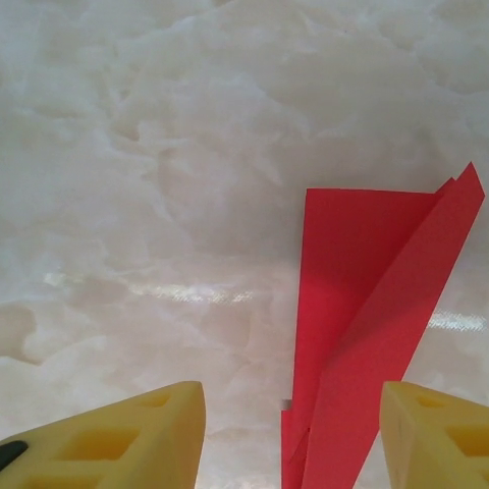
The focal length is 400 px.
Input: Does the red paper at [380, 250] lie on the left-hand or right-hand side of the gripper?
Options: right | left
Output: right
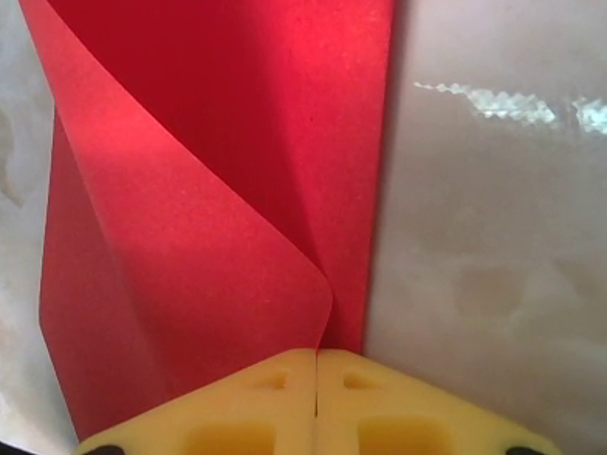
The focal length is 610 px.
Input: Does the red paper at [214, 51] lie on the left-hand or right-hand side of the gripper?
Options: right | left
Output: left
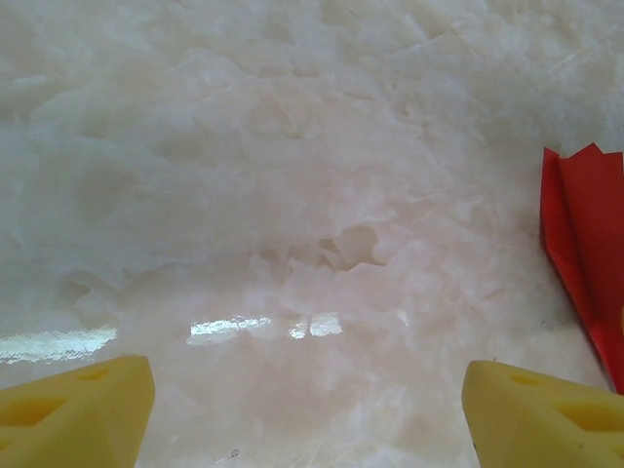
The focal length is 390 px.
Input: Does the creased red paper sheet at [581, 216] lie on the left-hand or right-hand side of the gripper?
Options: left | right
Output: right
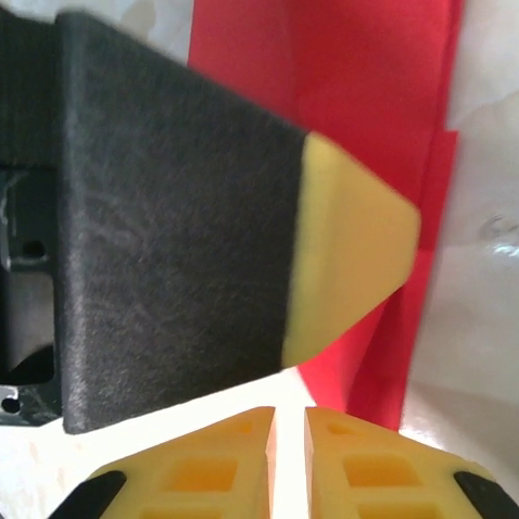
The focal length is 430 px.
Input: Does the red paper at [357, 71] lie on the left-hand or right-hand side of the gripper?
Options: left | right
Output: right
